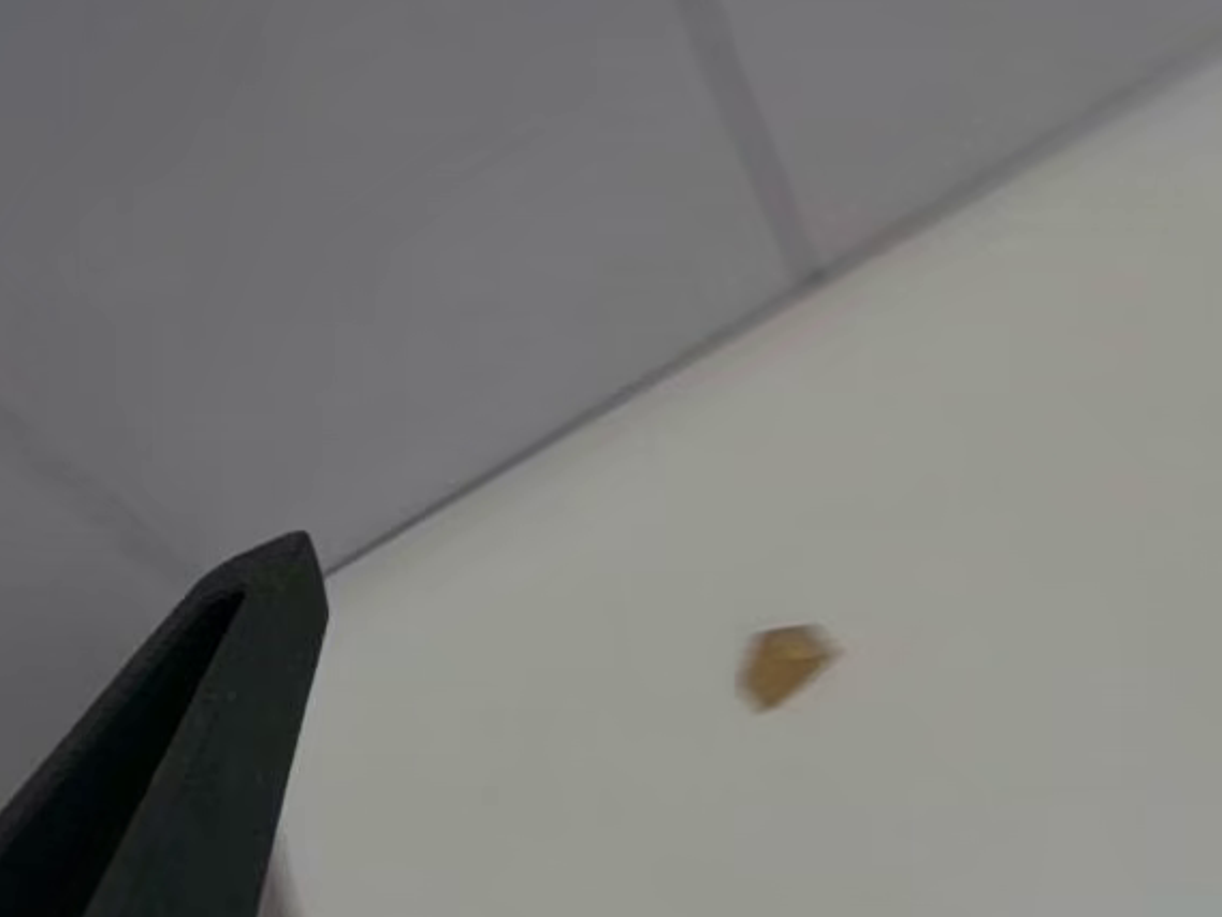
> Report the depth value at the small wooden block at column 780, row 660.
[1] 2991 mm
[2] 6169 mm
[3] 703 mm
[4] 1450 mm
3
